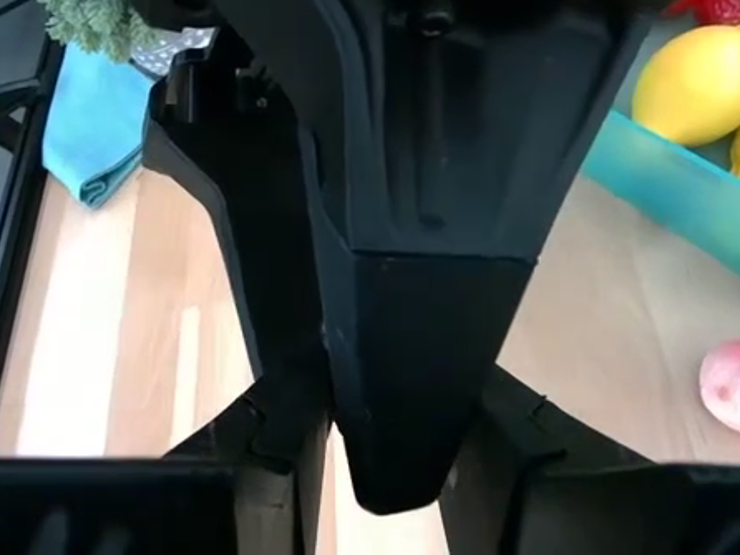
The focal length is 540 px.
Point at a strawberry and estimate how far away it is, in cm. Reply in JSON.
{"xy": [722, 7], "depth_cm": 22.8}
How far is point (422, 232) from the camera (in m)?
0.062
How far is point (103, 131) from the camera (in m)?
0.393
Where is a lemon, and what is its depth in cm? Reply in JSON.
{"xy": [707, 73], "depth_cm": 20.1}
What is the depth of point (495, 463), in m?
0.070
